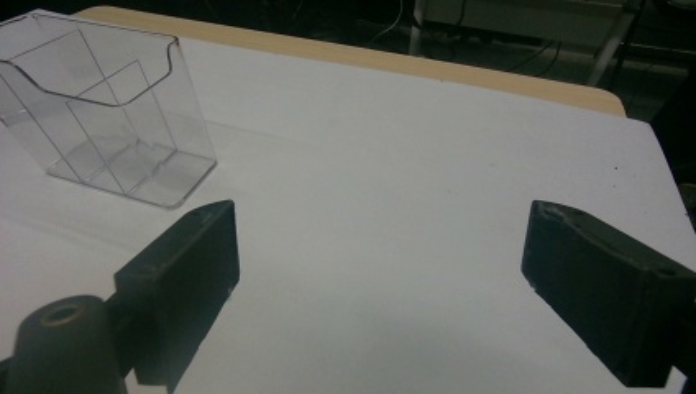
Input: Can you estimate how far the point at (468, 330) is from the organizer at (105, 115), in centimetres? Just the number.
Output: 23.5
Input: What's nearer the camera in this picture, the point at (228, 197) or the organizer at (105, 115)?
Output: organizer at (105, 115)
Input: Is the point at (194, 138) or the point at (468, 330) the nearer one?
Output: point at (468, 330)
